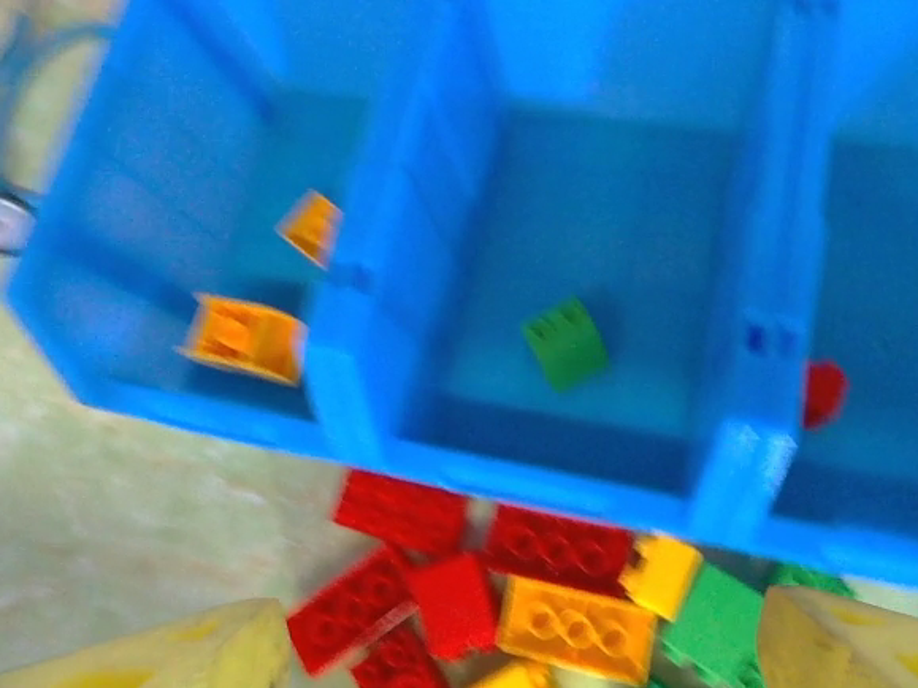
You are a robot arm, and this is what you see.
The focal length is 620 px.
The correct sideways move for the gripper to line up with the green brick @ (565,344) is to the right.
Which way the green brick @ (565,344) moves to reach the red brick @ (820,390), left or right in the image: right.
